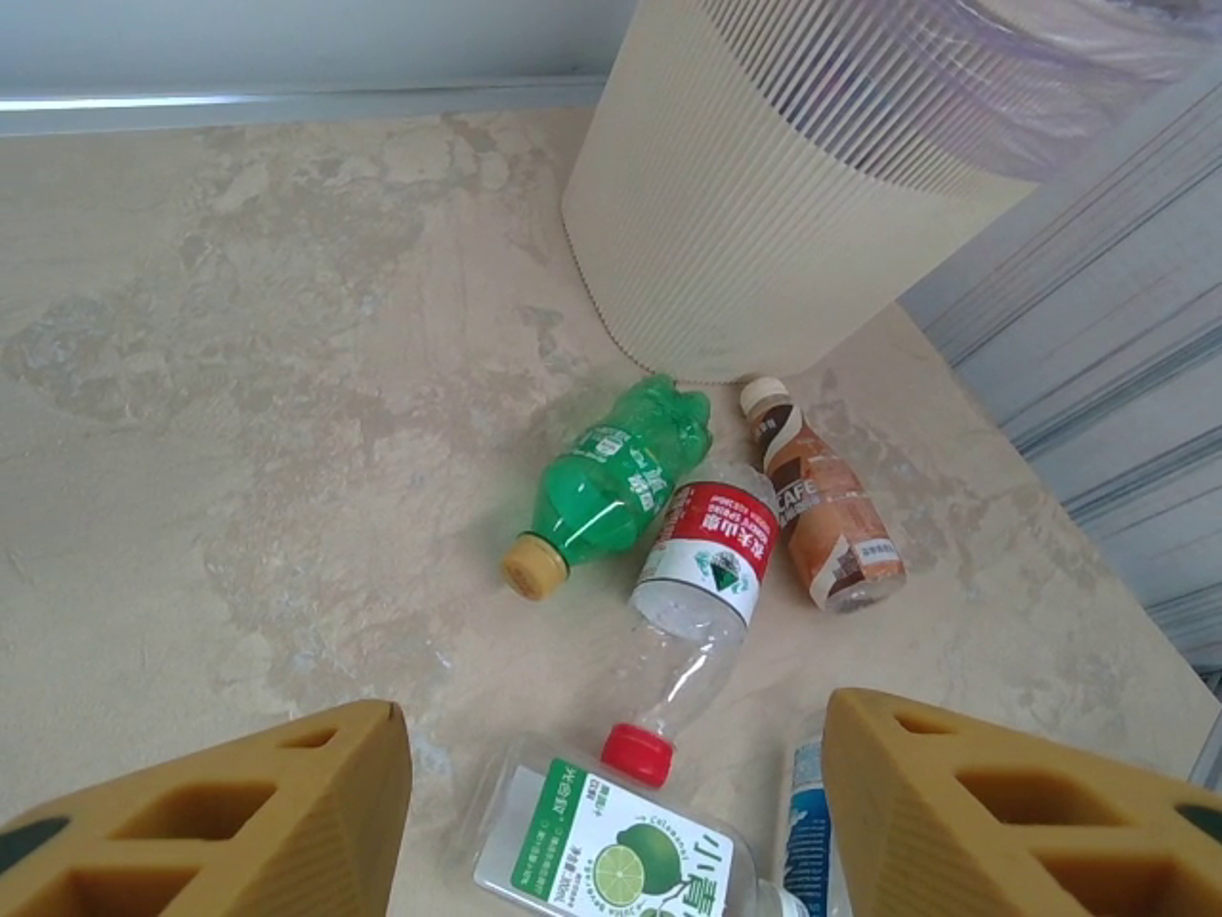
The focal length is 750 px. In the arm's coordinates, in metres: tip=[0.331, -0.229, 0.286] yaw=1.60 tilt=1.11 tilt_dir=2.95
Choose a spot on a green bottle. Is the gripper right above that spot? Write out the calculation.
Green bottle: pixel (608, 486)
Going straight down, the gripper lands at: (330, 888)
Gap right in the picture ≈ 0.092 m
Gap up in the picture ≈ 0.178 m
Picture right, in the arm's axes = (cos(yaw), sin(yaw)) = (cos(1.60), sin(1.60)) = (-0.029, 1.000)
Picture up, in the arm's axes = (-sin(yaw), cos(yaw)) = (-1.000, -0.029)
Move = gap right × picture right + gap up × picture up = 0.092 × (-0.029, 1.000) + 0.178 × (-1.000, -0.029) = (-0.181, 0.087) m
New position = tip + move = (0.331, -0.229) + (-0.181, 0.087) = (0.150, -0.142) m
Length of the move = √((-0.181)² + 0.087²) = 0.201 m
Lined up (within 0.02 m)? 0.201 ≥ 0.02, so no
